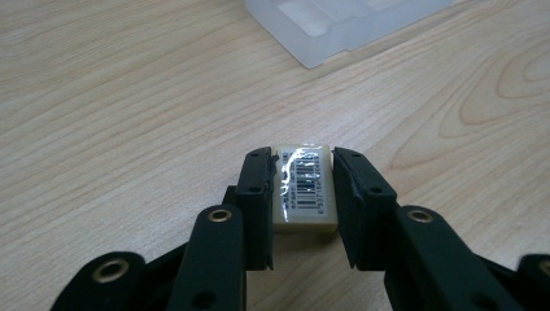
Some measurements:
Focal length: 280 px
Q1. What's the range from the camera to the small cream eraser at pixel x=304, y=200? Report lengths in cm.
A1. 9.0cm or so.

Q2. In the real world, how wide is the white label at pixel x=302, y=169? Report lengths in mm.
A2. Looks like 13mm.

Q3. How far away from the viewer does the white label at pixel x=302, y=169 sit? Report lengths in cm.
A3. 9.7cm from the camera.

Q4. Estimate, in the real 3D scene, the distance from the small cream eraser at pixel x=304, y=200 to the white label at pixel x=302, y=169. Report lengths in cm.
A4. approx 1.2cm

